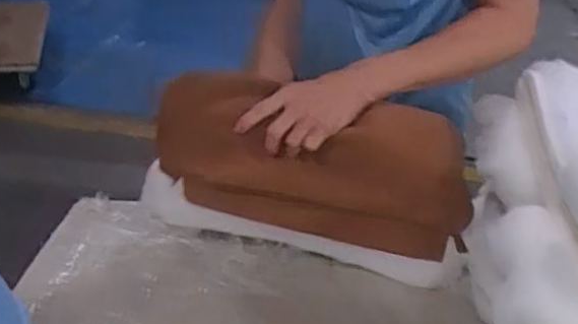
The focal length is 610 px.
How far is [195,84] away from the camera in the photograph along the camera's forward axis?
856 mm

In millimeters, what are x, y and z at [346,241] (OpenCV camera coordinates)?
(83, 113, 873)

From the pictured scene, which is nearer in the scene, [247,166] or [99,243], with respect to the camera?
[247,166]

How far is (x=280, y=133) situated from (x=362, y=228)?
0.183m

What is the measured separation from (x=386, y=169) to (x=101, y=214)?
0.475 meters

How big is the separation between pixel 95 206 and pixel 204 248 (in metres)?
0.221

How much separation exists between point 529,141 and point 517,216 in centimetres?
11.2

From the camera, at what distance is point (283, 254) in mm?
949

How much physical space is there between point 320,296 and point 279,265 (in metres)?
0.087

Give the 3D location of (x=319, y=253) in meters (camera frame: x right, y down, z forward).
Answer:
(0.046, 0.138, 0.920)

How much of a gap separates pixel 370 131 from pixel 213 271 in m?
0.306

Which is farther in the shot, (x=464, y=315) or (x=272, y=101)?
(x=464, y=315)

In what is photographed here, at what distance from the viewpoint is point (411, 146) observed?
825mm

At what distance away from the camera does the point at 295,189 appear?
0.850 meters

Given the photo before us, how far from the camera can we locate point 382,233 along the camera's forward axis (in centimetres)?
85.8

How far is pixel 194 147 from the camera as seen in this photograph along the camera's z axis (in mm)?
844

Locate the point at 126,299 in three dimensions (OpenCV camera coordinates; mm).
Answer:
(-223, 188, 842)

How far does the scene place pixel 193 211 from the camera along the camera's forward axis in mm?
906

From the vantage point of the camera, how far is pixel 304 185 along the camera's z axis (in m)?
0.847

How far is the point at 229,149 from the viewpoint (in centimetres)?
82.3
